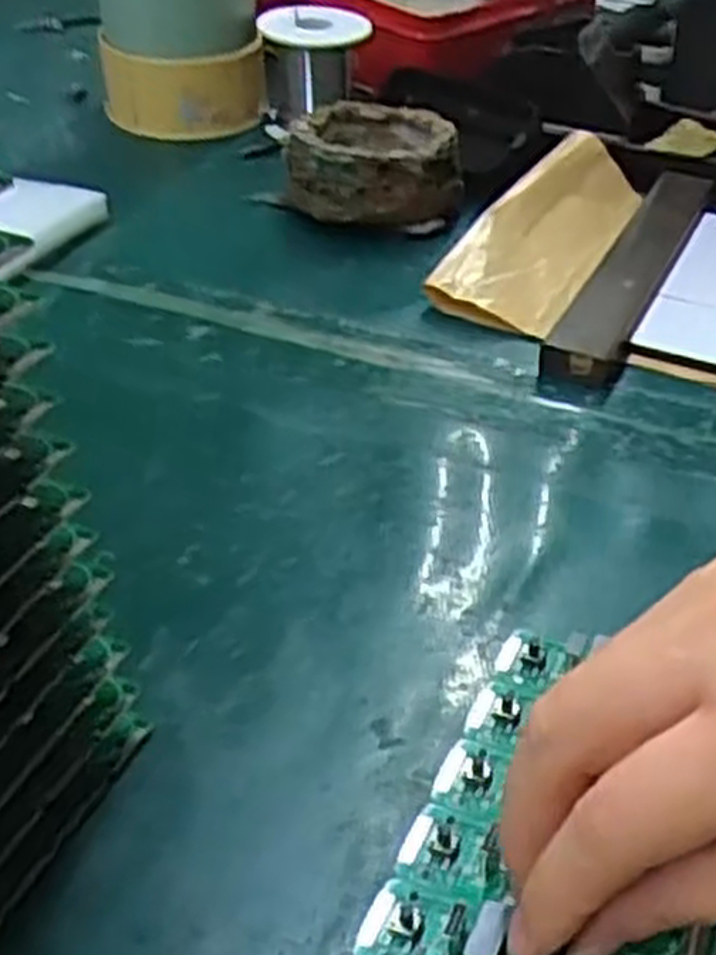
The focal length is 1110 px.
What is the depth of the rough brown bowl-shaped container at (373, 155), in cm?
59.2
